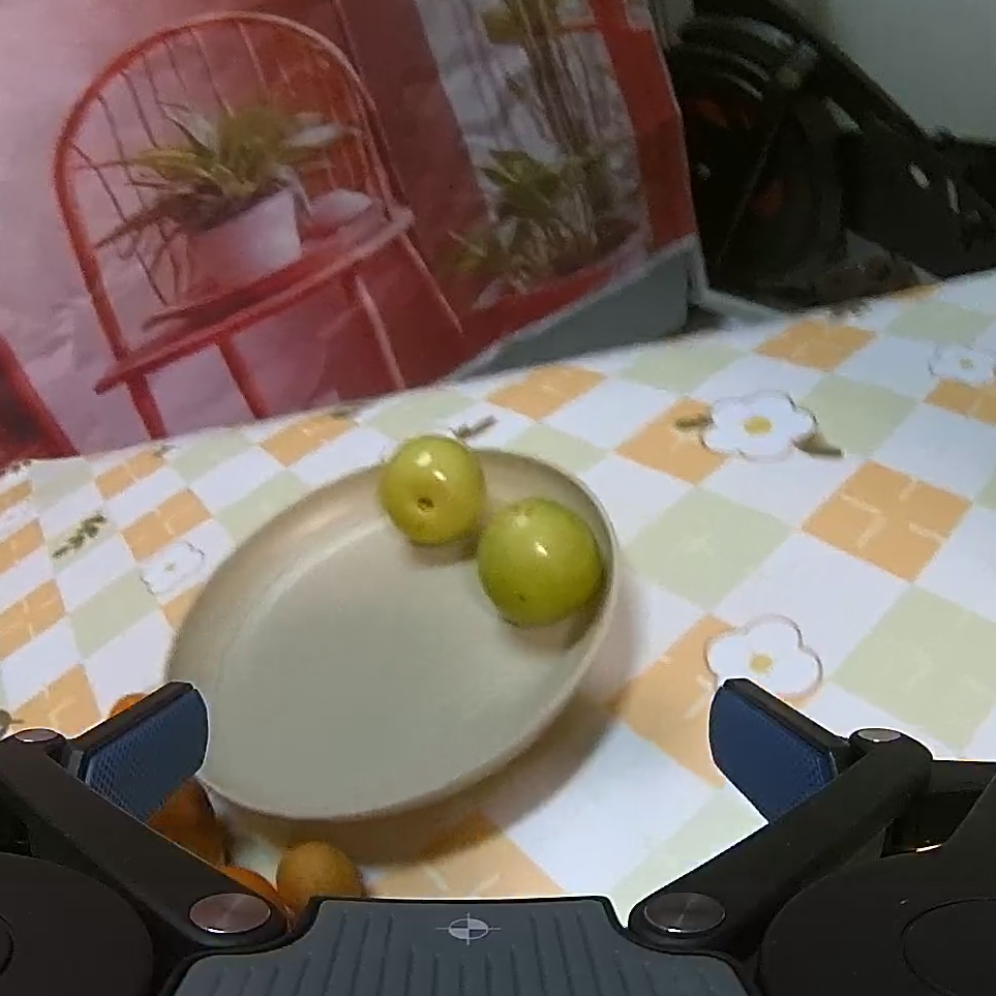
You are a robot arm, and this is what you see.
> Who's closer to the camera, the beige plate or the green fruit at (537, 550)?
green fruit
> In the real world, how wide is the green fruit at (537, 550) in millimeters? No need to be exact.
44
